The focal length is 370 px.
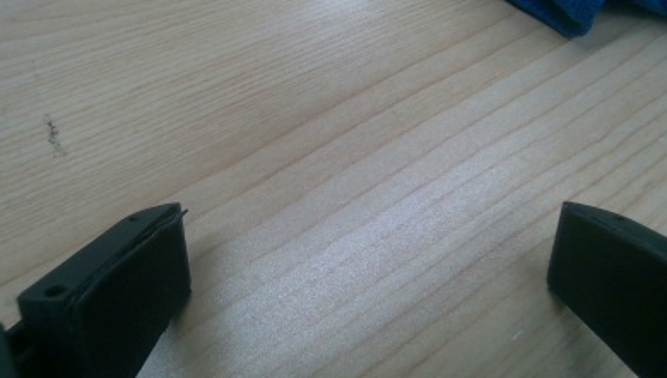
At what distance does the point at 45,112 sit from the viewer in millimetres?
120

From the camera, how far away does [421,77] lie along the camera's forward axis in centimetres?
12.8

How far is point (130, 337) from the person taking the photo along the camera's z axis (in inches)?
2.56

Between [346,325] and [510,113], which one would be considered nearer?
[346,325]

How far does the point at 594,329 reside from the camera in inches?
2.92

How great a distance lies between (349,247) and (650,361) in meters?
0.063

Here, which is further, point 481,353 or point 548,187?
point 548,187

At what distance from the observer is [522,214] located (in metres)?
0.105

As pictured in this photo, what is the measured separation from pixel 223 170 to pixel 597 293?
3.78 inches

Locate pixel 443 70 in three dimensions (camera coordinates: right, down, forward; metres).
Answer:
(0.038, -0.041, 0.129)

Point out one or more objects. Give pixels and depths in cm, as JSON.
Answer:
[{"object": "cloth", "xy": [565, 11], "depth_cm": 13.3}]

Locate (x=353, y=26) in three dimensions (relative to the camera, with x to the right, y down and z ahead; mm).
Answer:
(7, -61, 139)

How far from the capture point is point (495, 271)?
3.82 inches

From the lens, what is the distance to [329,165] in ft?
0.366

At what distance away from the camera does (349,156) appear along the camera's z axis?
0.370 feet

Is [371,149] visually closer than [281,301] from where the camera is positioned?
No

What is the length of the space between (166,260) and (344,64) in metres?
0.089
